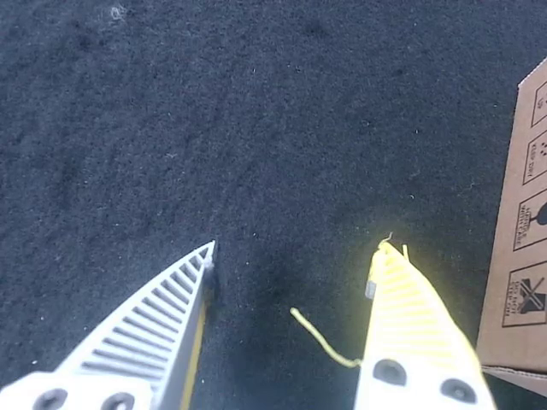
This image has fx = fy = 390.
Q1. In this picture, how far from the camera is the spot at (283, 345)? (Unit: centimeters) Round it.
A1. The camera is 16 centimeters from the spot at (283, 345).

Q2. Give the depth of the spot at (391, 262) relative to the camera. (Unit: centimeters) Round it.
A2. About 12 centimeters from the camera.

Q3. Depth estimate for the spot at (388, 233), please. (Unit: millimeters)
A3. Its depth is about 185 millimeters.

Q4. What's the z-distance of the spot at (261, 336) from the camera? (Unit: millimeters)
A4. Estimated at 166 millimeters.

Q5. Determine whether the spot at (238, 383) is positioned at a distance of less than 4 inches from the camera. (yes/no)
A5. No.

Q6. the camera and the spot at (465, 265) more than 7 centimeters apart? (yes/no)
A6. Yes.

